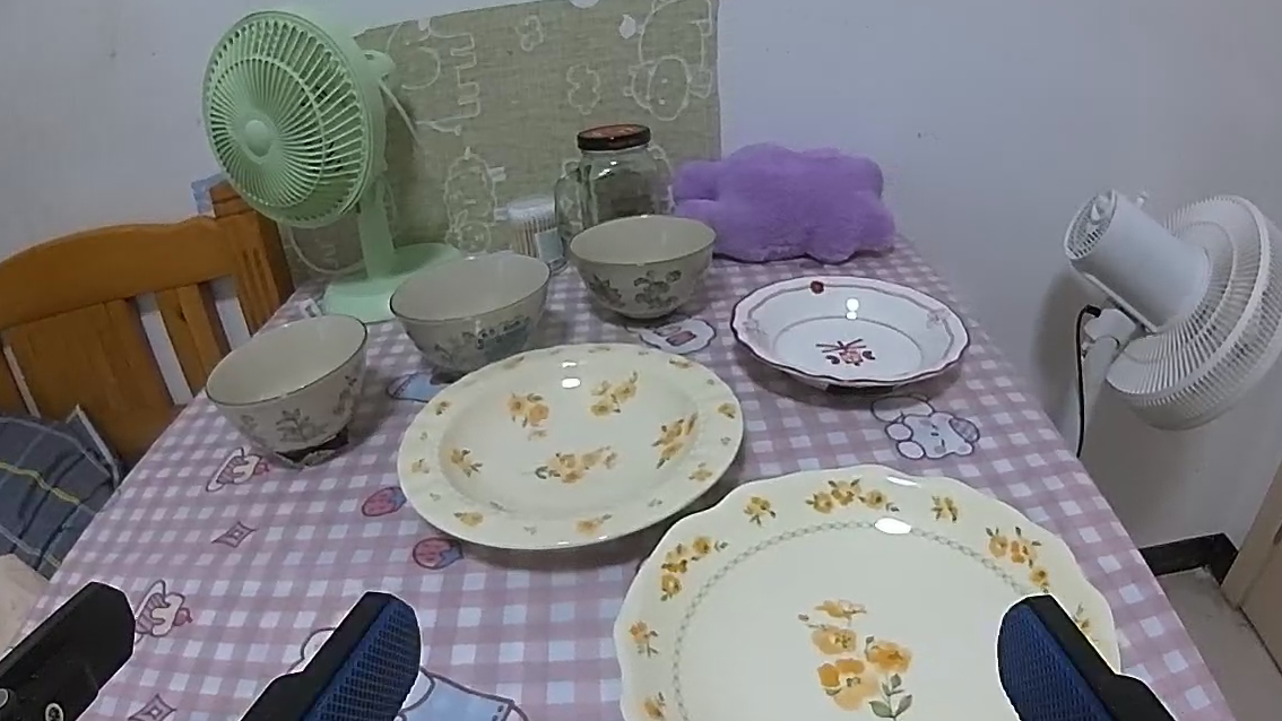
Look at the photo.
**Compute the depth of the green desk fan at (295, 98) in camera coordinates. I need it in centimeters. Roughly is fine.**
46 cm

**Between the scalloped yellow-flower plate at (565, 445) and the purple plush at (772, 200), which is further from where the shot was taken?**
the purple plush

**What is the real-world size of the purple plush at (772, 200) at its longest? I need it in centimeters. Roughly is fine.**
22 cm

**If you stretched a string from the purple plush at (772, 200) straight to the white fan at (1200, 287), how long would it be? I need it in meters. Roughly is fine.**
0.47 m

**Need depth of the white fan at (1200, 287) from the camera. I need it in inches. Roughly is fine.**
24 in

